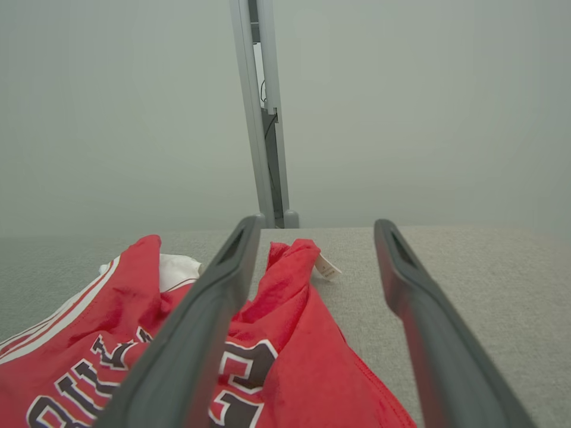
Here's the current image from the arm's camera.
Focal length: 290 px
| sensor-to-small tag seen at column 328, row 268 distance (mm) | 294 |
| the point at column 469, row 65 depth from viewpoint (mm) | 559 |
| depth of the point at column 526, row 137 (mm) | 595 |
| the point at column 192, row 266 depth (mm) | 320 |
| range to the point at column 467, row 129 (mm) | 611 |
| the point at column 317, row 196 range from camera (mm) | 743 |
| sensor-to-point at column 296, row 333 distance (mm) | 192 |
